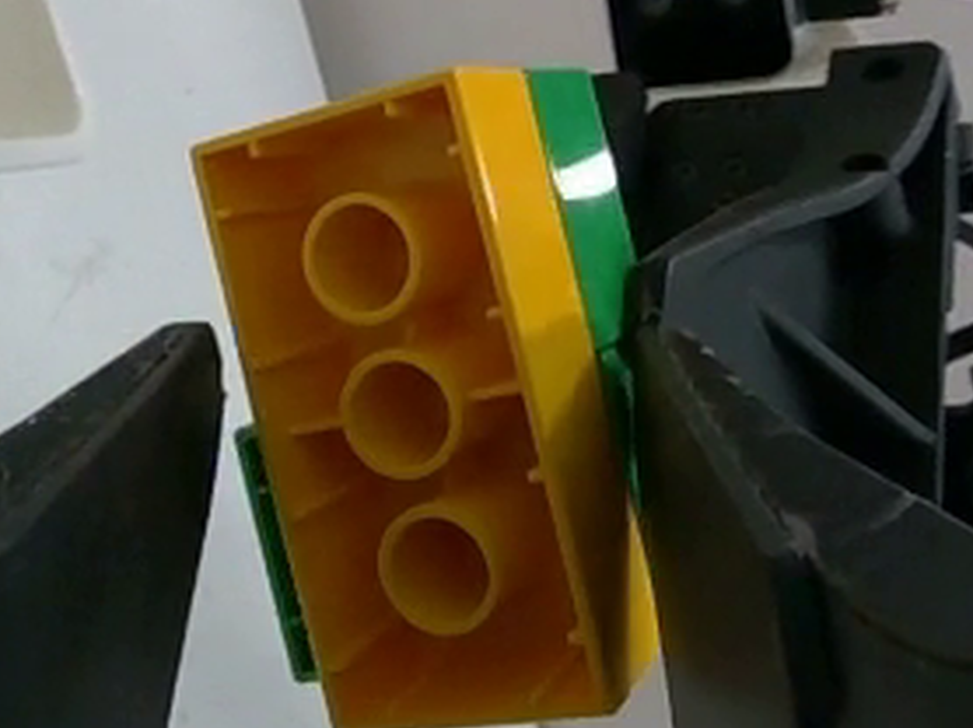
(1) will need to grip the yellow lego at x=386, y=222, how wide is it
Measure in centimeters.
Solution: It measures about 3.6 centimeters.
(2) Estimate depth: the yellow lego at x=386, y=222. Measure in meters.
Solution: Around 0.143 meters.
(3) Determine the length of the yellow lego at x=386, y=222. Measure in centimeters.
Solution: About 6.4 centimeters.
